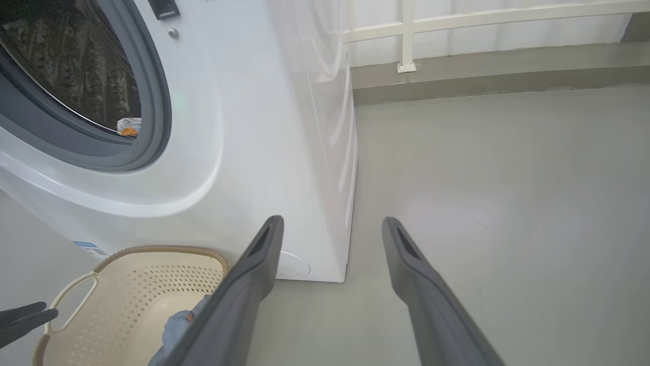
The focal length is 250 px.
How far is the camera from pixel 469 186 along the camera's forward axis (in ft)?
1.931

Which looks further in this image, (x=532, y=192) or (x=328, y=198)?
(x=532, y=192)

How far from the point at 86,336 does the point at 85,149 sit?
323 mm

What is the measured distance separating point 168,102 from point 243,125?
0.311 ft

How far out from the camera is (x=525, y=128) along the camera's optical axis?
713 mm

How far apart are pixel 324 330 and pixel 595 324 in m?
0.408

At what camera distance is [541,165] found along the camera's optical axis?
0.594m

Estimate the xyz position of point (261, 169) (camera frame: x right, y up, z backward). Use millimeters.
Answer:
(-71, 18, -281)

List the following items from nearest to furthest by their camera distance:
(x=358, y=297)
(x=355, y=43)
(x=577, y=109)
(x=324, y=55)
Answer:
(x=324, y=55) < (x=358, y=297) < (x=577, y=109) < (x=355, y=43)

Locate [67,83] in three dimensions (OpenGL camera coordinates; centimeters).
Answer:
(-47.2, 18.9, -43.2)

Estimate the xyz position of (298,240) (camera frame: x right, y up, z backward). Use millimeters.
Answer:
(-38, -82, -369)

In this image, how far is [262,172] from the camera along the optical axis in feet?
0.928

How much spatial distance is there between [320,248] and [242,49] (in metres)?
0.279

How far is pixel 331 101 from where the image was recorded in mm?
362

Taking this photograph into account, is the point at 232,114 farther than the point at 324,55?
No

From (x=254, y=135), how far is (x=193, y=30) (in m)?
0.101

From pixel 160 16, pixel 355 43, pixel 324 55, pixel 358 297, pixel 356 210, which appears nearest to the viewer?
pixel 160 16

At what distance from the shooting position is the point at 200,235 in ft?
1.321

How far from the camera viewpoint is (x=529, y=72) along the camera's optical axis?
82.8 centimetres

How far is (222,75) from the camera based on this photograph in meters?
0.212

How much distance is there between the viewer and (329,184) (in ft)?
1.109

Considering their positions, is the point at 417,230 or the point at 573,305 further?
the point at 417,230

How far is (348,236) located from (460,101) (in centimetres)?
73.6
